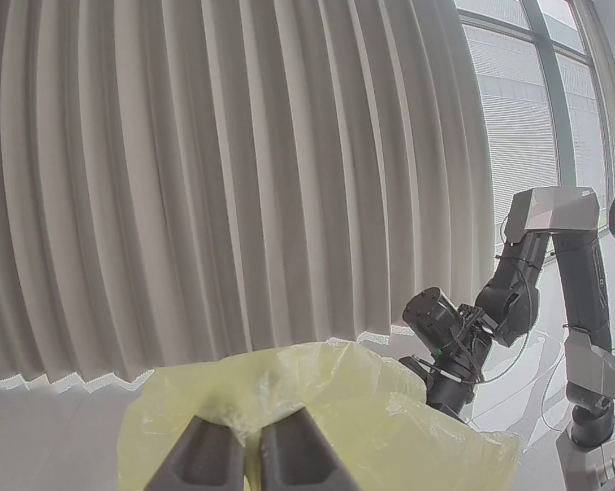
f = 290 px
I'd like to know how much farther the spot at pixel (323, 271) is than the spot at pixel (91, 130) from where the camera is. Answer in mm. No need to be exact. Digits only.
493
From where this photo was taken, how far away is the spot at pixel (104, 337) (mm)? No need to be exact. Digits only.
1216
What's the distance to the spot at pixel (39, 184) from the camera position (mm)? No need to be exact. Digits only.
970
